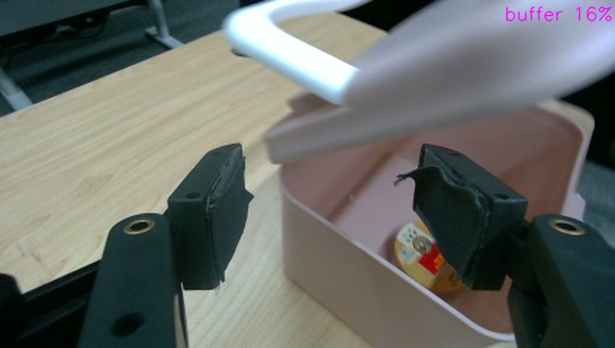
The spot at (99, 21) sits 181 cm from the camera.
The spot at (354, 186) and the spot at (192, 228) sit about 29 cm from each other.
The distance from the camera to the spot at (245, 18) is 15 cm.
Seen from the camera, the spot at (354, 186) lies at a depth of 36 cm.
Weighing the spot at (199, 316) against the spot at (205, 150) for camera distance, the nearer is the spot at (199, 316).
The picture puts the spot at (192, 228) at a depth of 8 cm.
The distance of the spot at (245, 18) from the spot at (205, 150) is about 26 cm.
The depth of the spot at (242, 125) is 41 cm.
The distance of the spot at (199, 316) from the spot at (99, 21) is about 216 cm.
